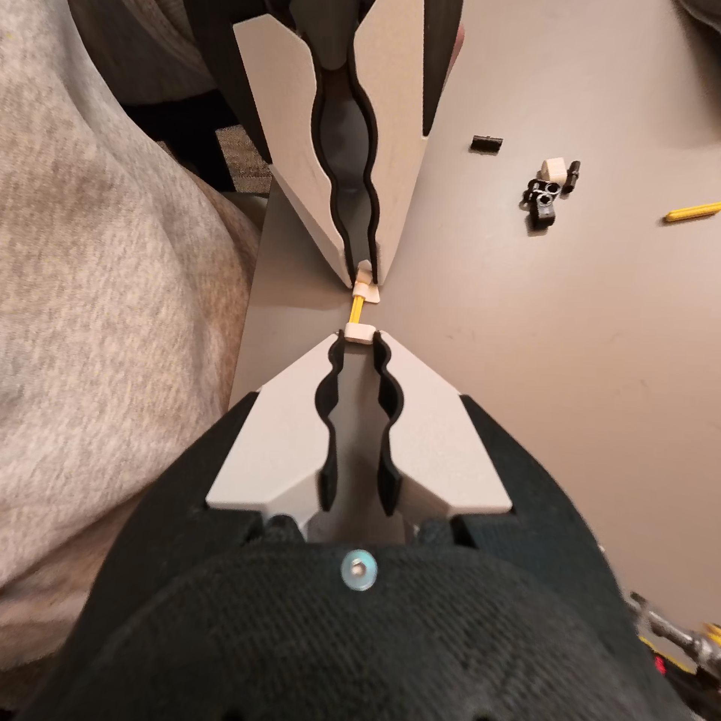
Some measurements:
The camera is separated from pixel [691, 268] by 0.144 m.
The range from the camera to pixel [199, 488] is 0.066 m.
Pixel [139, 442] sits 0.133 m from the camera.
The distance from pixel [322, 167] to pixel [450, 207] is 0.078 m.
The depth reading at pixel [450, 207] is 0.168 m.
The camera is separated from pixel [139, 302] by 0.137 m.
